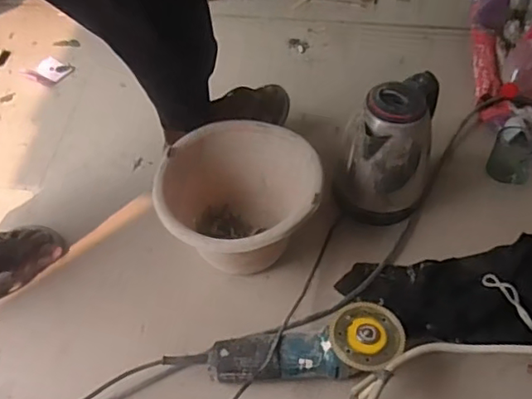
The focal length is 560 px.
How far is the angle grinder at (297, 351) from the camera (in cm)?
80.4
